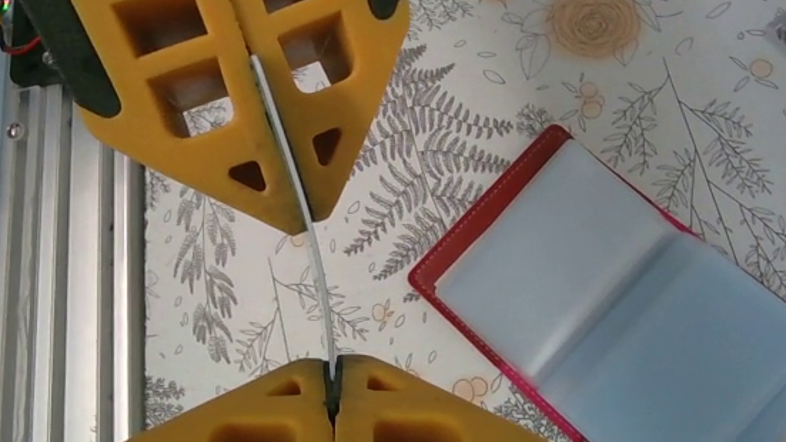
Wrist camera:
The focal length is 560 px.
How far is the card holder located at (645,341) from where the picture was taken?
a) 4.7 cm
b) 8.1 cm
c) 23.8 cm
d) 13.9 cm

c

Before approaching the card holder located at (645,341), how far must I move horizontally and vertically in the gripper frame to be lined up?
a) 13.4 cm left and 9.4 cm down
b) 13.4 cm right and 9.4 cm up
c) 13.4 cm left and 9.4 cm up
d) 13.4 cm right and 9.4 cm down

d

